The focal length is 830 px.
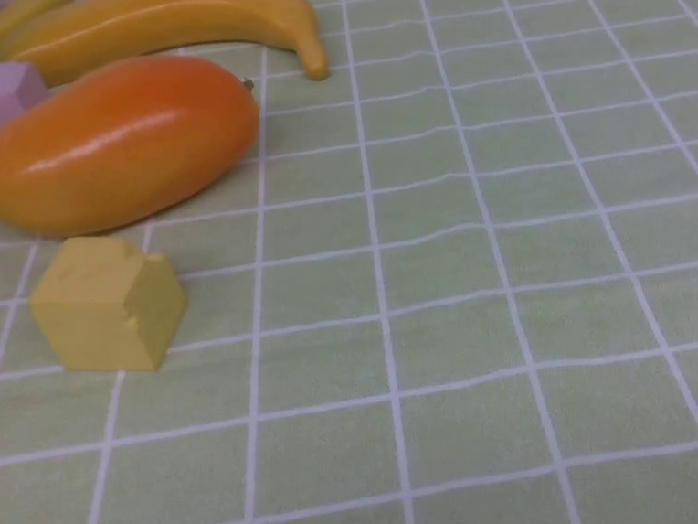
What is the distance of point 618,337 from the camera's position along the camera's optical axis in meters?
0.284

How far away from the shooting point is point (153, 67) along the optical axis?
369 millimetres

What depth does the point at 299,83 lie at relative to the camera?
1.479ft

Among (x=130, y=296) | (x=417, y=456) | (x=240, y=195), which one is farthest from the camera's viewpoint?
(x=240, y=195)

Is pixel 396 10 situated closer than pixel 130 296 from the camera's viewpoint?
No

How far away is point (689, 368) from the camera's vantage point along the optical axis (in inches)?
10.57

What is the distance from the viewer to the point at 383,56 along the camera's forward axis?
18.10 inches

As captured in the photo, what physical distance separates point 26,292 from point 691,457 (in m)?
0.265

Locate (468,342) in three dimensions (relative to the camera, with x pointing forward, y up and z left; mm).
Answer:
(296, -29, -43)

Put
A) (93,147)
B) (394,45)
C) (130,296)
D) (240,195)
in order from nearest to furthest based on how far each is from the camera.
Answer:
(130,296) → (93,147) → (240,195) → (394,45)

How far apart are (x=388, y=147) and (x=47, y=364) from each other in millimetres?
174

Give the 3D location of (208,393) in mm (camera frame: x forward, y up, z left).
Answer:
(299, -46, 49)

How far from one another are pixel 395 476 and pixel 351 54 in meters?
0.277

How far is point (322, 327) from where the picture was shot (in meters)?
0.313

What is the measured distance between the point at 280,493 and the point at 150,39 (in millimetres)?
311

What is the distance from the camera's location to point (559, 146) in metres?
0.374

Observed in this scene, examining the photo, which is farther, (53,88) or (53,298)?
(53,88)

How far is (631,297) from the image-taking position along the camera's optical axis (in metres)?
0.297

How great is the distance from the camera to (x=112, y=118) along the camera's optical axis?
0.355 m

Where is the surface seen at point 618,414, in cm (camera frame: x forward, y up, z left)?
(26.0, -5.0, -8.7)

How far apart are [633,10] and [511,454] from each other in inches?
11.97

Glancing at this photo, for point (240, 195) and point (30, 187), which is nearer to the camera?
point (30, 187)

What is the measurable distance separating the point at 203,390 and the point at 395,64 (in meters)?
0.227
